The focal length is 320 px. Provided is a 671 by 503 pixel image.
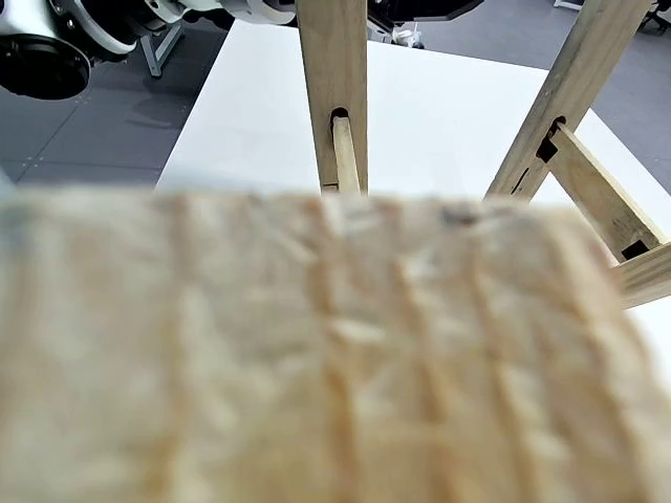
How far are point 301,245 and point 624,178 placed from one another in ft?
1.907

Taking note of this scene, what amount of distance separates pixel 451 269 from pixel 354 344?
2.6 cm

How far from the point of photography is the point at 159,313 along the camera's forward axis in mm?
59

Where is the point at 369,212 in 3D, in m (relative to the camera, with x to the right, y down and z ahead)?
(0.005, -0.012, 0.071)

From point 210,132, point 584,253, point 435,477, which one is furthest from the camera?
point 210,132

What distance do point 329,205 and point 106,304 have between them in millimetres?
48

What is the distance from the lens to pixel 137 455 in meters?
0.049

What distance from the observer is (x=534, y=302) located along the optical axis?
61 mm

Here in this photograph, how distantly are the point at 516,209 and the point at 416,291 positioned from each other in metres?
0.037

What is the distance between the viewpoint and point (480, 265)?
0.066 metres

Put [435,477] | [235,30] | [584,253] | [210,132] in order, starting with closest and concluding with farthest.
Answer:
[435,477] < [584,253] < [210,132] < [235,30]

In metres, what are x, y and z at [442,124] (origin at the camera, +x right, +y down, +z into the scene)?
(0.149, -0.221, 0.493)

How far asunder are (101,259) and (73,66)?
293 millimetres

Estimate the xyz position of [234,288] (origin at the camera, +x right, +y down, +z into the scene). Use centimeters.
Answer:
(-2.1, 0.4, 6.0)

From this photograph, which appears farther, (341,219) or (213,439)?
(341,219)

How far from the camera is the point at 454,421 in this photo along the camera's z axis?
4.9 cm

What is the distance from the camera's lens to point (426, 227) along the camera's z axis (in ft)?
0.233

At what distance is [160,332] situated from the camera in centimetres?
5.8

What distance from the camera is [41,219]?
0.226ft

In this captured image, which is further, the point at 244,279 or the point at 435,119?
the point at 435,119

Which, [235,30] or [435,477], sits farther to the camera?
[235,30]

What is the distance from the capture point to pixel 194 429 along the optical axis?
4.9 centimetres

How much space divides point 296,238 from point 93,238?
42 mm
